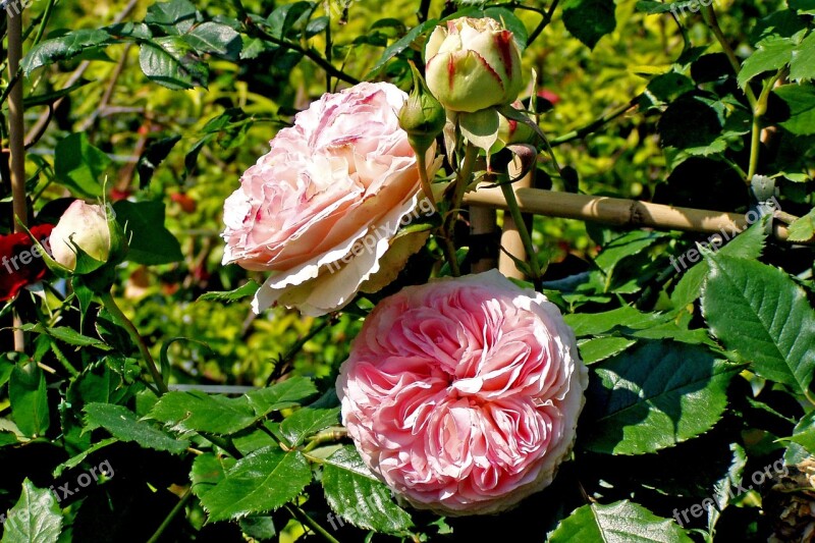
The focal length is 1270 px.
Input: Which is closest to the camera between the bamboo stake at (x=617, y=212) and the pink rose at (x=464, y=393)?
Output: The nearer one is the pink rose.
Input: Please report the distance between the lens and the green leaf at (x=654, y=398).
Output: Depth: 512 millimeters.
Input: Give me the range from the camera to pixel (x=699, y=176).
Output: I'd estimate 708 millimeters.
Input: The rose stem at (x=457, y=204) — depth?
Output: Its depth is about 509 millimeters.
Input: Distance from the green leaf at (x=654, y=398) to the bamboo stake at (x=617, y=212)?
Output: Roughly 124 millimeters in a straight line.
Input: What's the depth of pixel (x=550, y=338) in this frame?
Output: It's 491 millimeters away.
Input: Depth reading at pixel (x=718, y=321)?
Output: I'd say 532 millimeters.
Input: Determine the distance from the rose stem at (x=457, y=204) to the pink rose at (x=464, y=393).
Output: About 76 millimeters, straight-line.
